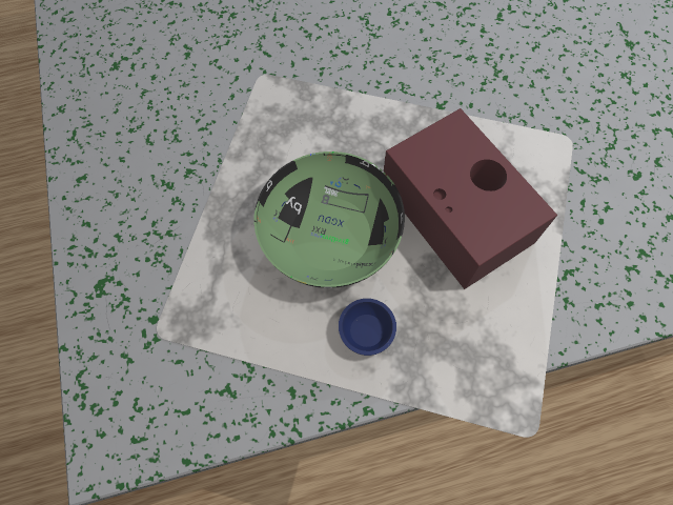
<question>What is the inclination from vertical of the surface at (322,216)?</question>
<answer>90 deg</answer>
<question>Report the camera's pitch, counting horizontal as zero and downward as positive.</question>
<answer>67 deg</answer>
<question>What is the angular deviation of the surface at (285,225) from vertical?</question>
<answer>50 deg</answer>
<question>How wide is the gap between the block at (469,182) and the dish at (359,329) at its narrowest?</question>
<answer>8 centimetres</answer>
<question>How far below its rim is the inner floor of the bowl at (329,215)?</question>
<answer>4 centimetres</answer>
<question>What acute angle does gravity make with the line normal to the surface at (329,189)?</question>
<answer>41 deg</answer>
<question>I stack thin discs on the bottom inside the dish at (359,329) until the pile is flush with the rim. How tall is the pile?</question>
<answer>2 centimetres</answer>
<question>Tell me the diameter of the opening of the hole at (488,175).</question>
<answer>4 centimetres</answer>
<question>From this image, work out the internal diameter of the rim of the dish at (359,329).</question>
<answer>5 centimetres</answer>
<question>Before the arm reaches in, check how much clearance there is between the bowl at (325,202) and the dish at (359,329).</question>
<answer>2 centimetres</answer>
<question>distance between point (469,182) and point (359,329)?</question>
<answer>19 centimetres</answer>
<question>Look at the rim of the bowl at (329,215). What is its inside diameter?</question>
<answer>15 centimetres</answer>
